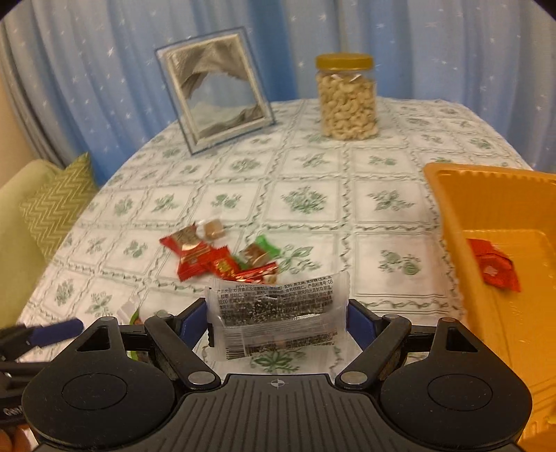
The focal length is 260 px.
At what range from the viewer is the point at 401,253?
0.220 meters

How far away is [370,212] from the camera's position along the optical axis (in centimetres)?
26.4

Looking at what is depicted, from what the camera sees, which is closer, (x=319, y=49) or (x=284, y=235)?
(x=284, y=235)

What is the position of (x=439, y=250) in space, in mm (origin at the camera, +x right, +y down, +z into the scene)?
(155, 9, 213)

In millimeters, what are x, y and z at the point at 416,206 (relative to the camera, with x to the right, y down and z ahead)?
(155, -38, 257)

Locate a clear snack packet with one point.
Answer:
(278,320)

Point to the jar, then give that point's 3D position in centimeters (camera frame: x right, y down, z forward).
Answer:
[348,101], at (10.8, -21.2, 34.5)

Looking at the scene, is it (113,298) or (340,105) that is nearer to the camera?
(113,298)

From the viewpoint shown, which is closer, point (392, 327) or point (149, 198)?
point (392, 327)

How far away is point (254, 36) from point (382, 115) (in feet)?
1.378

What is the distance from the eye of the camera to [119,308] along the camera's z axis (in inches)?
9.15

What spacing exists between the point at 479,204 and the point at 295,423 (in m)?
0.264

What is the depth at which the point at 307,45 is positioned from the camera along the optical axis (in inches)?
19.79

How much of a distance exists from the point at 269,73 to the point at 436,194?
63.7 centimetres

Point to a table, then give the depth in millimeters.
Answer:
(348, 195), 290 millimeters

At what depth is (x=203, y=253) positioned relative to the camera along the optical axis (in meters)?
0.243

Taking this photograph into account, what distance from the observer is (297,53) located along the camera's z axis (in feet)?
1.725

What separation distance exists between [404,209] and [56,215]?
1040 mm

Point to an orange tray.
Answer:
(452, 195)

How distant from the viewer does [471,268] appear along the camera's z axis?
125 mm

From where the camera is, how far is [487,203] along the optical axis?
0.649 feet
